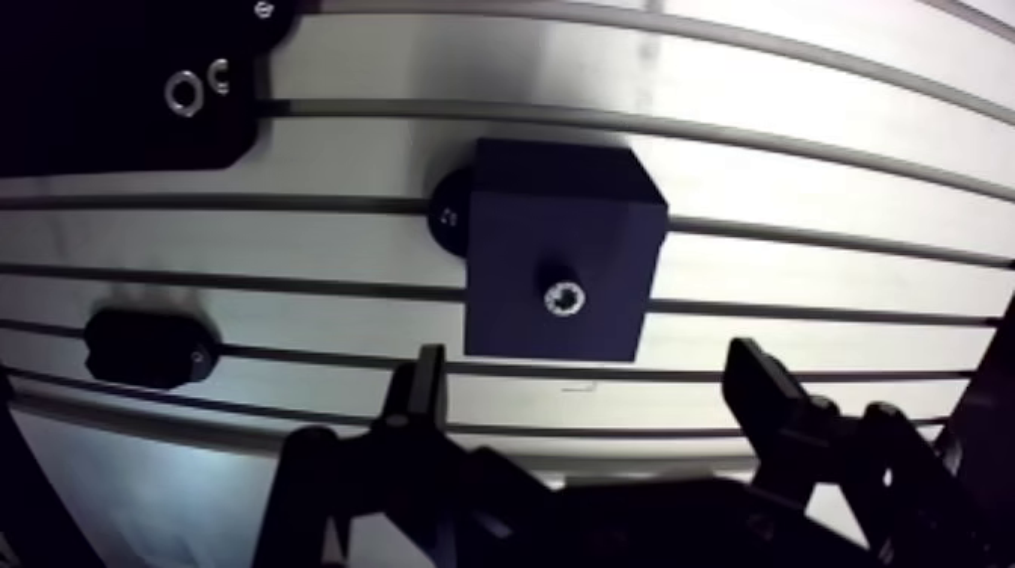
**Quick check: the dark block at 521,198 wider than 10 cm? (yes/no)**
no

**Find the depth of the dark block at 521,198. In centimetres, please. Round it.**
approximately 21 cm

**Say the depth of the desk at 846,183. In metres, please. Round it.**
approximately 0.27 m

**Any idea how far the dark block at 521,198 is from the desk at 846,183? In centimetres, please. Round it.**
approximately 20 cm

